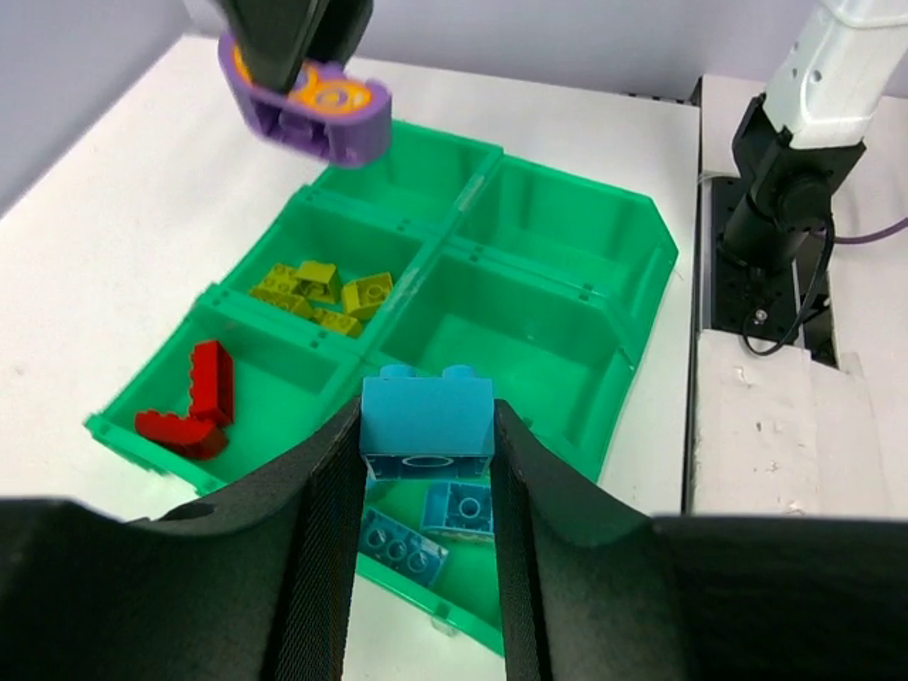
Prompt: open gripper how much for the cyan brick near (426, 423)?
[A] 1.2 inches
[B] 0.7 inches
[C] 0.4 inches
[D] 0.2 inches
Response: A

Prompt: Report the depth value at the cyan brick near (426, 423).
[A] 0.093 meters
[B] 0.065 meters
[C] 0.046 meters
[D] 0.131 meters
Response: D

